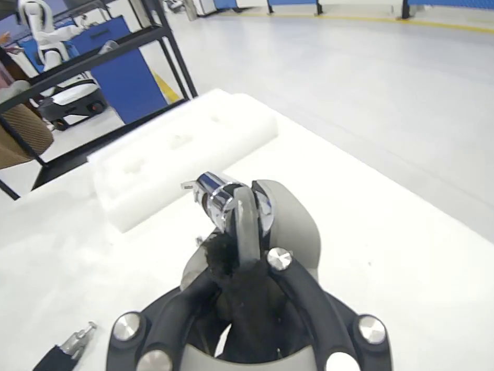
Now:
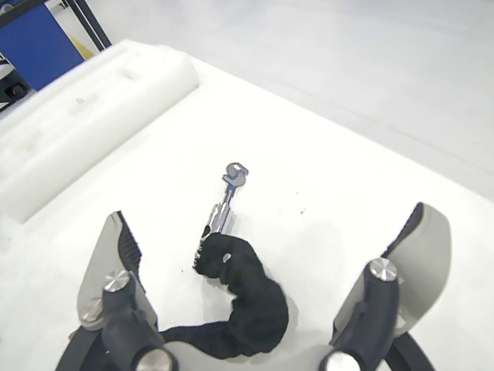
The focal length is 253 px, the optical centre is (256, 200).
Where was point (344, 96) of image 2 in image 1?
[397, 144]
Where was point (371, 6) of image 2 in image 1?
[431, 58]
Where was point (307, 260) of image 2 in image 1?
[368, 306]
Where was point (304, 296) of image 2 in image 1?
hidden
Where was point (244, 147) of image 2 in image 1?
[315, 197]
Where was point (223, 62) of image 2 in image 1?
[281, 101]
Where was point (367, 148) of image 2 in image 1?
[428, 214]
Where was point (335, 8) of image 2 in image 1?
[394, 58]
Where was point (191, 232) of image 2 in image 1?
hidden
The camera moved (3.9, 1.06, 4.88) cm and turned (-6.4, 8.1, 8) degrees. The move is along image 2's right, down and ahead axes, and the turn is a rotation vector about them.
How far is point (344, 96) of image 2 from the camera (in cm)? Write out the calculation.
In image 1: (397, 144)
Lens distortion: too large to triangulate
Depth by eye: about 126.6 cm
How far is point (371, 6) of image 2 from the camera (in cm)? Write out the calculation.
In image 1: (431, 58)
Lens distortion: too large to triangulate
Depth by eye: about 178.8 cm
